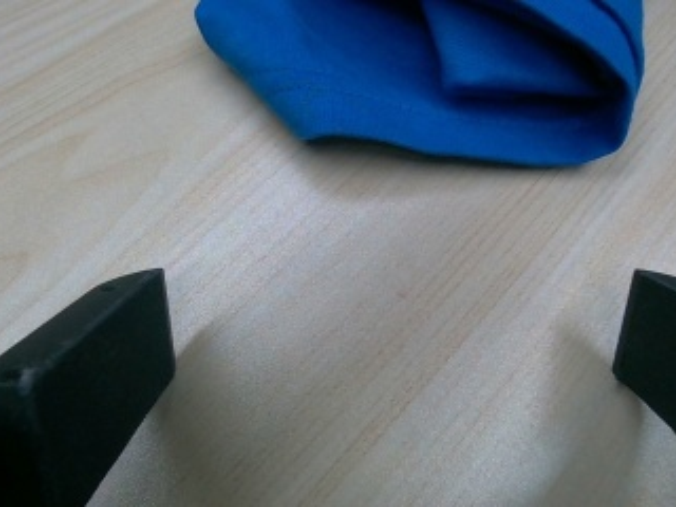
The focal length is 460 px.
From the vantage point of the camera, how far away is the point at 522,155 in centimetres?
11.5

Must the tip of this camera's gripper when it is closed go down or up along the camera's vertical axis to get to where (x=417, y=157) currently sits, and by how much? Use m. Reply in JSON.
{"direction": "up", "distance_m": 0.033}

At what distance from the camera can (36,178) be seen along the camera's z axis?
121 mm

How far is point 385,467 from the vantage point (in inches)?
3.48

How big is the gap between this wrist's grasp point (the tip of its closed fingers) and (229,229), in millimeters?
42

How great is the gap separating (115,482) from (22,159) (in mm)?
88

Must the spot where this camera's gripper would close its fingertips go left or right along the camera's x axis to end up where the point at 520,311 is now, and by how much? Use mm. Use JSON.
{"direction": "right", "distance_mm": 28}

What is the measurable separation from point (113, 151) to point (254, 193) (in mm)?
42

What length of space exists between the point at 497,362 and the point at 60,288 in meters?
0.100

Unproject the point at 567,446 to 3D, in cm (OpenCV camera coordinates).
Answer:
(4.5, 3.8, 8.9)

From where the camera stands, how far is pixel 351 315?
0.336 feet

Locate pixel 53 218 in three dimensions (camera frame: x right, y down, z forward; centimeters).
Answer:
(-7.0, -0.9, 11.6)

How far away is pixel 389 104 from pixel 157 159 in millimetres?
63

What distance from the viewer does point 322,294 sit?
10.5 cm

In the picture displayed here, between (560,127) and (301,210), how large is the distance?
0.071m

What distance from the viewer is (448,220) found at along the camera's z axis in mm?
112

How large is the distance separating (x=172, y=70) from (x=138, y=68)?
0.41 inches

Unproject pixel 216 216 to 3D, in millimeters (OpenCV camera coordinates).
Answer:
(-30, -9, 115)

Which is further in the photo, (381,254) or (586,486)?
(381,254)

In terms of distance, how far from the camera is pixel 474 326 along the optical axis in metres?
0.100

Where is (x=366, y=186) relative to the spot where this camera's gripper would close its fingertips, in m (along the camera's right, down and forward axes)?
(-0.006, -0.025, 0.004)

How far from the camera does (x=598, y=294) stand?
10.3cm

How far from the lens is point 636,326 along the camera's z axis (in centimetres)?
8.0

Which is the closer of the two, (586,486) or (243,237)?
(586,486)

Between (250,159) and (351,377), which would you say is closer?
(351,377)
